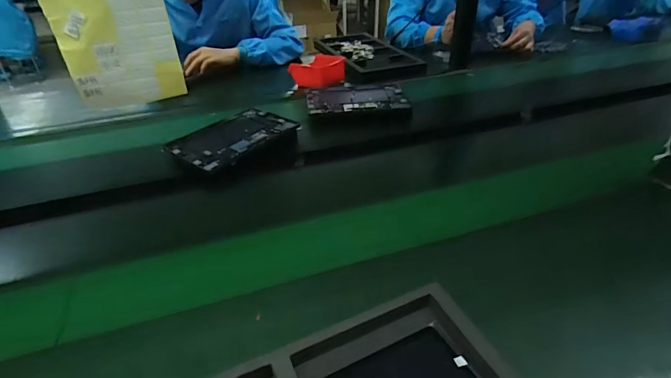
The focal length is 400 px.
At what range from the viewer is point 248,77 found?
136.7cm

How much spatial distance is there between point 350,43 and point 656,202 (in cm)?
104.6

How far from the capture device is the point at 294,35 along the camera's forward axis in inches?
54.02

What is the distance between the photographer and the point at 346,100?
103.4 cm

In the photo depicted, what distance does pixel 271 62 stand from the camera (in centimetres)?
130.8

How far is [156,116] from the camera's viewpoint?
1.24 m

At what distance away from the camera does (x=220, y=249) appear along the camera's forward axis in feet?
2.21

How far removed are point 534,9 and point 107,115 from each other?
56.64 inches

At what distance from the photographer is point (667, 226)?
73.8cm

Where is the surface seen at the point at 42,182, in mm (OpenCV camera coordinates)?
(-805, -19, 1111)

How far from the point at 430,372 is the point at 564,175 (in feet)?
2.16

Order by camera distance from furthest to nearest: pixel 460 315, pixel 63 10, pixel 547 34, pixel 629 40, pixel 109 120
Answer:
1. pixel 547 34
2. pixel 629 40
3. pixel 109 120
4. pixel 460 315
5. pixel 63 10

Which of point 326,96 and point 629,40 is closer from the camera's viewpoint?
point 326,96

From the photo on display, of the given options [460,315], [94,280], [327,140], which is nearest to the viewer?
[460,315]

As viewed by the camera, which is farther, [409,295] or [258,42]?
[258,42]

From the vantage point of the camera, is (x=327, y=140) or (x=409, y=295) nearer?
(x=409, y=295)

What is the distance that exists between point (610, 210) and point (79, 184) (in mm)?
1350

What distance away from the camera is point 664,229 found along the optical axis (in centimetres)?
73.8

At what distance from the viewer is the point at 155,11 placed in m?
0.34

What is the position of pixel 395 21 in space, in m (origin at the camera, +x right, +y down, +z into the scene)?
(0.212, -0.591, 1.433)

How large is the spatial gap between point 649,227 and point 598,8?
1.33 metres

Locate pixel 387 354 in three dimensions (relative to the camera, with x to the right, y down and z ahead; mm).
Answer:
(59, 188, 460)

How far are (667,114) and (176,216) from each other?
0.94 m
